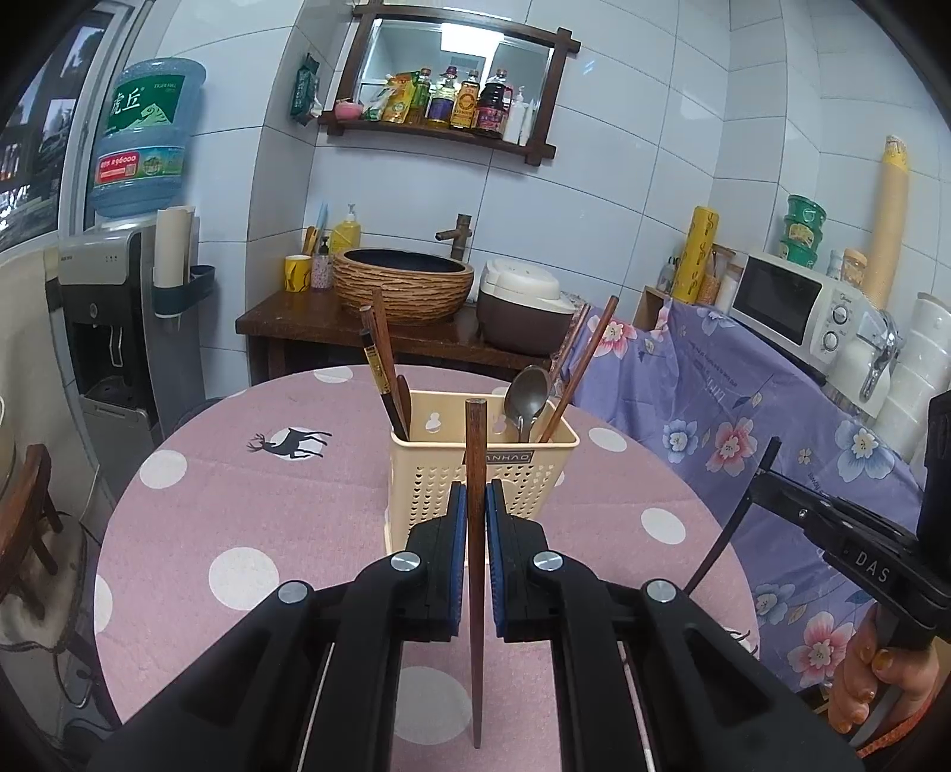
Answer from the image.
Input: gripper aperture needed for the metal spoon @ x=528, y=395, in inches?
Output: 1.3
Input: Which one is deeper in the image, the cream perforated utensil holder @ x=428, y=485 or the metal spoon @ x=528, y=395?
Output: metal spoon
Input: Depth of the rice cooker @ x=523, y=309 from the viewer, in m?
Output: 0.778
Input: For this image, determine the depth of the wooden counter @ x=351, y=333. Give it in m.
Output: 0.791
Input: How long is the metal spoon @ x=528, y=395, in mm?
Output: 56
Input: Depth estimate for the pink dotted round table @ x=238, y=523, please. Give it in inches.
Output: 11.6
